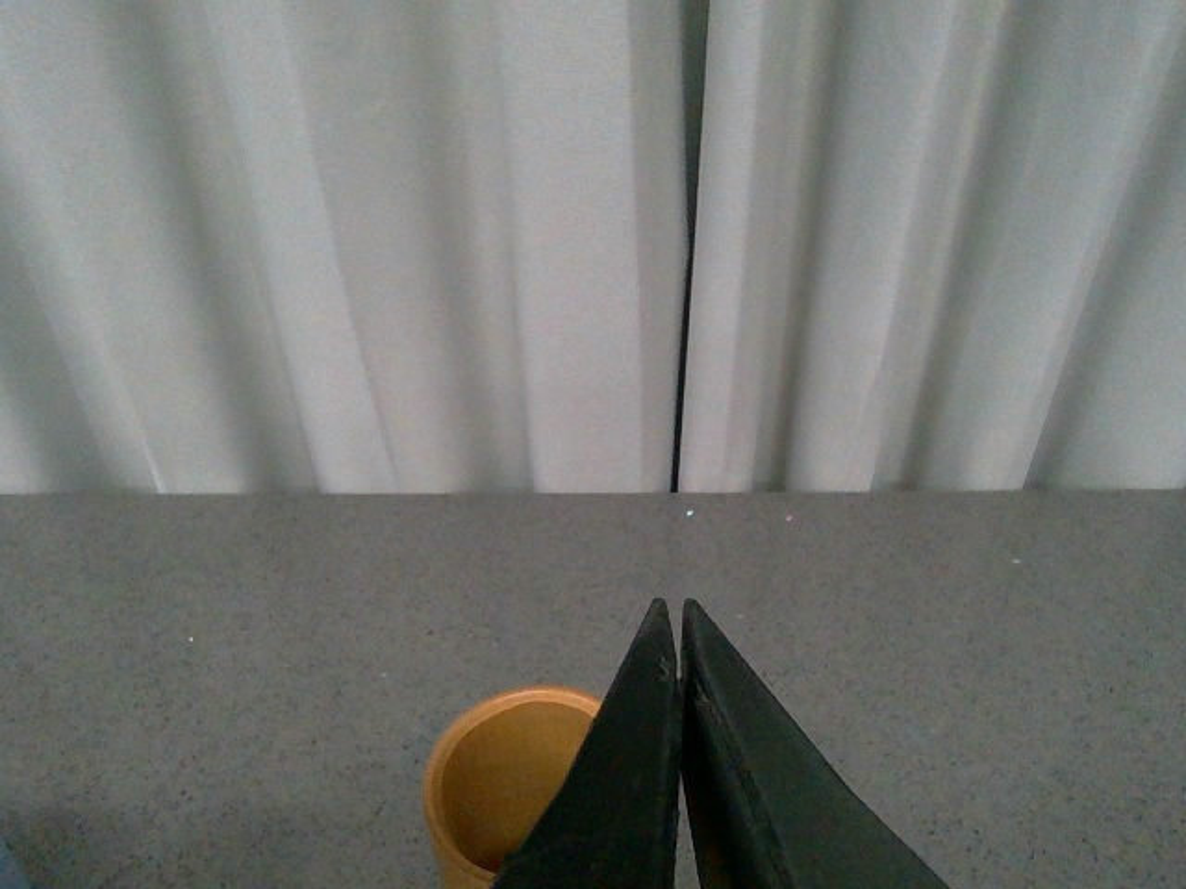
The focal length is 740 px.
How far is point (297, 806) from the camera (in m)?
0.395
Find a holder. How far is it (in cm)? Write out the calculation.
Position in the image: (499, 789)
Edge pixels: (435, 855), (552, 688)
Apparent span = √((552 − 435)² + (855 − 688)²) = 204 px
True span ≈ 7.4 cm
Depth = focal length × true span / apparent span = 740 × 7.4 / 204 = 26.8 cm
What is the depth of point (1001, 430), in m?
0.637
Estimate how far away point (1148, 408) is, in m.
0.624
